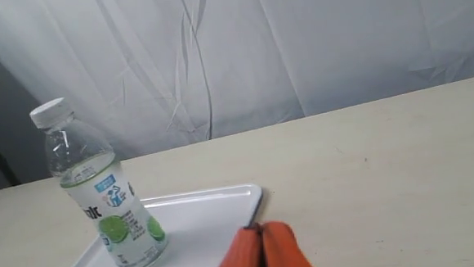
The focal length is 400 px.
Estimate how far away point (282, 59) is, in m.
0.733
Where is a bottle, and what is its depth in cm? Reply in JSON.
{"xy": [102, 202], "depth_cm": 46.7}
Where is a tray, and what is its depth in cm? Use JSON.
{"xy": [203, 234], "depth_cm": 53.4}
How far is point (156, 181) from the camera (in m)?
0.732
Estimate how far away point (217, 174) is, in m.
0.665
